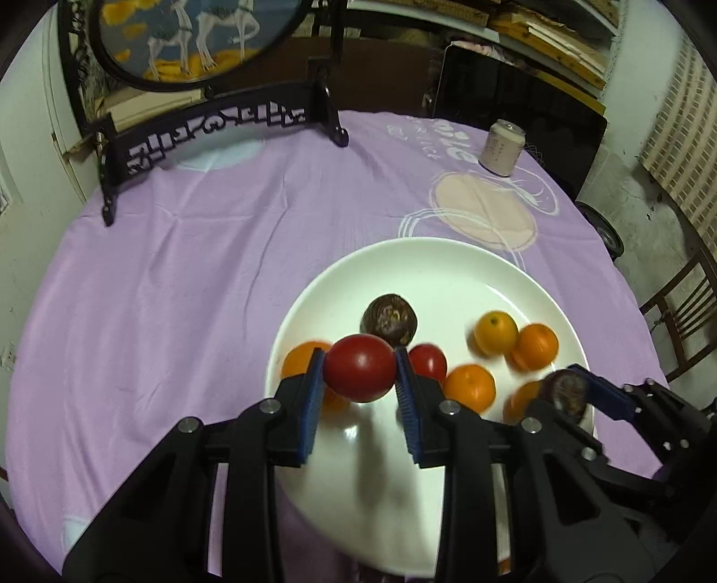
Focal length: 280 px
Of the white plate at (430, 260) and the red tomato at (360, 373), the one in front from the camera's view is the red tomato.
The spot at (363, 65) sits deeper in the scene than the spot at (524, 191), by 40.4cm.
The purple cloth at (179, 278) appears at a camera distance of 21.4cm.
